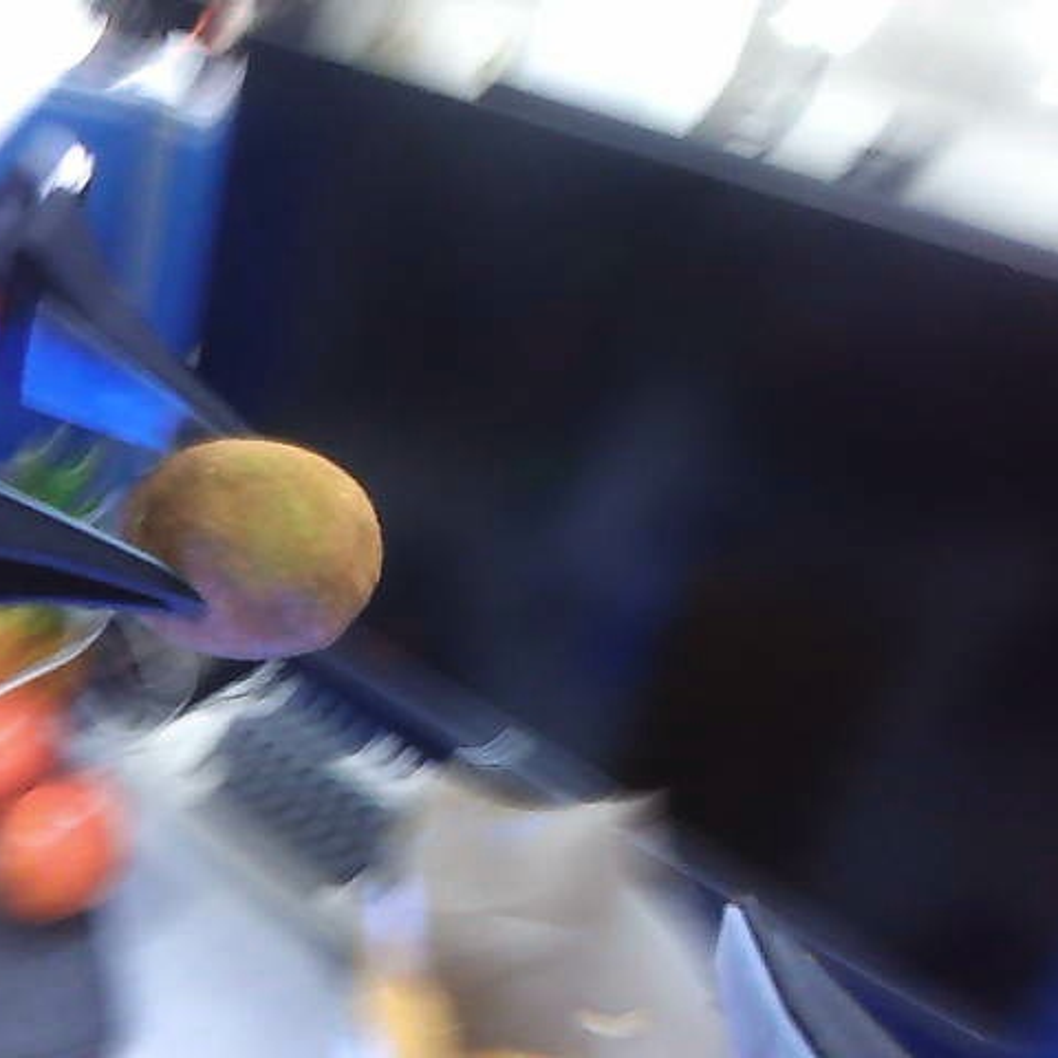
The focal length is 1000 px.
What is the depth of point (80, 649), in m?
0.753
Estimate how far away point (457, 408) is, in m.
0.583
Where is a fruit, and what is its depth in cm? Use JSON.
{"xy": [258, 545], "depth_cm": 23.4}
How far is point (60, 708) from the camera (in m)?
0.768
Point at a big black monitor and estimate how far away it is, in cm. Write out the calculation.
Position in the image: (666, 508)
Opposite edges: (598, 768), (772, 194)
Span in the image = sqrt((772 - 598)^2 + (768 - 194)^2) = 600 px
True span ≈ 32.5 cm
Distance from the camera = focal length * true span / span in the image = 1000 * 32.5 / 600 = 54.2 cm
